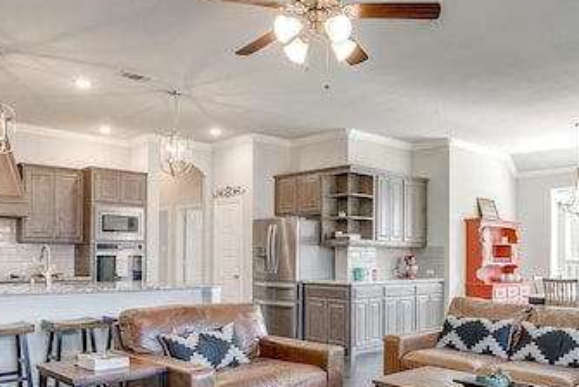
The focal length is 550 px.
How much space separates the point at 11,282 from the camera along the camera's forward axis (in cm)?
720

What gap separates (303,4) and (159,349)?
91.0 inches

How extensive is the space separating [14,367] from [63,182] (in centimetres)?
340

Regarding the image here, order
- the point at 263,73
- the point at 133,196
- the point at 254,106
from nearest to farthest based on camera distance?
the point at 263,73 → the point at 254,106 → the point at 133,196

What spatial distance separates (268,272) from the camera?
7.65 m

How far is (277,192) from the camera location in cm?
839

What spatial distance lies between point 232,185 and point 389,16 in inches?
225

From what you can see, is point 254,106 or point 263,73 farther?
point 254,106

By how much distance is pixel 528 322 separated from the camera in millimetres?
4365

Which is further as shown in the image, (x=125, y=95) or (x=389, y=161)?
(x=389, y=161)

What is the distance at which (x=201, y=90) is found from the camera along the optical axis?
244 inches

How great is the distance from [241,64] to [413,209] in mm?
3991

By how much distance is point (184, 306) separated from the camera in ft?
13.0

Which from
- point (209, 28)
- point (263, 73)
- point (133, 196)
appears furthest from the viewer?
point (133, 196)

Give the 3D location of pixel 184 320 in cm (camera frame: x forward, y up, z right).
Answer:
(385, -90, -74)

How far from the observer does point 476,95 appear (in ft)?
20.4

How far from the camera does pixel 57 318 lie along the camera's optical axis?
17.2 feet

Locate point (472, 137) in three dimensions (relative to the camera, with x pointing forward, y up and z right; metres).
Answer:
(8.24, 0.80, 2.71)

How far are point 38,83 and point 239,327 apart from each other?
357cm

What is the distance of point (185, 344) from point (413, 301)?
15.8 ft

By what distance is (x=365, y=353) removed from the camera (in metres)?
6.83

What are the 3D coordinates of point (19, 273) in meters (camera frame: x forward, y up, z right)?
(7.69, -1.13, -3.73)

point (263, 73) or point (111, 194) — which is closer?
point (263, 73)
